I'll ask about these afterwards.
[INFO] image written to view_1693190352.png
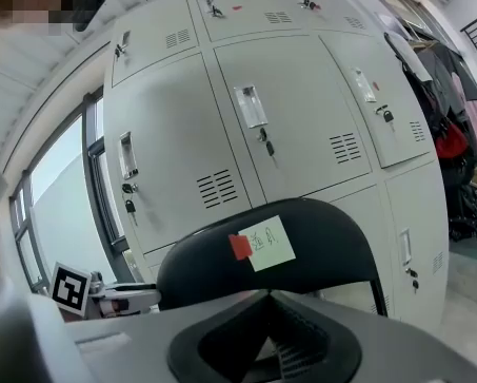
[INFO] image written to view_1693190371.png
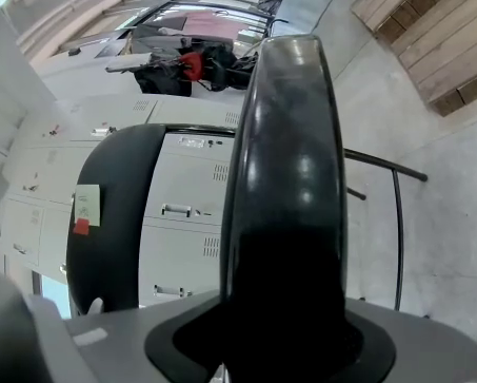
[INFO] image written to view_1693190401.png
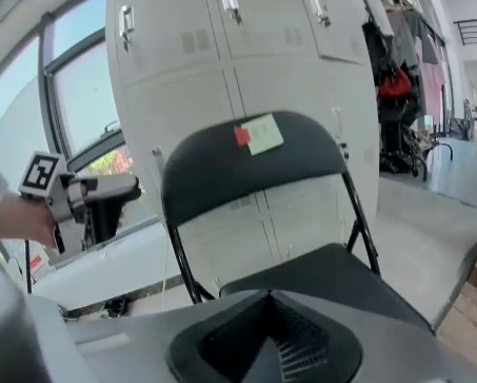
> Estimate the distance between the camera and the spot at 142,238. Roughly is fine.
The estimated depth of the spot at 142,238 from the camera is 101 cm.
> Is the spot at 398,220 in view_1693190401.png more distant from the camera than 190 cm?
No
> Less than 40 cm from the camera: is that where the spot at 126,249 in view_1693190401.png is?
No
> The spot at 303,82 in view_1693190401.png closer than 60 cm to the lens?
Yes
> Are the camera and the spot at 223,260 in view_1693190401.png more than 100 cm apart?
No
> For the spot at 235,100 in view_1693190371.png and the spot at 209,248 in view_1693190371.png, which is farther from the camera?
Ranking the spot at 235,100 in view_1693190371.png and the spot at 209,248 in view_1693190371.png by depth, the farther comes out as the spot at 235,100 in view_1693190371.png.
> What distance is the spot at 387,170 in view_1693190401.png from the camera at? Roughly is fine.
From the look of it, the spot at 387,170 in view_1693190401.png is 97 cm from the camera.
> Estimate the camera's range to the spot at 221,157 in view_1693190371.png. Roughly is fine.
The depth of the spot at 221,157 in view_1693190371.png is 68 cm.
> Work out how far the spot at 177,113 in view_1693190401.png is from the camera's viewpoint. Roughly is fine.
The depth of the spot at 177,113 in view_1693190401.png is 40 cm.
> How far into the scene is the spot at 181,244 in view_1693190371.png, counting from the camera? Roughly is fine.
From the lens, the spot at 181,244 in view_1693190371.png is about 55 cm away.
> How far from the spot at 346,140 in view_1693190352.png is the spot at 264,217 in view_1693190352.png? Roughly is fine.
As the crow flies, the spot at 264,217 in view_1693190352.png to the spot at 346,140 in view_1693190352.png is 25 cm.
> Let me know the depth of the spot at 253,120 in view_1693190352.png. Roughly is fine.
In camera coordinates, the spot at 253,120 in view_1693190352.png has a depth of 31 cm.
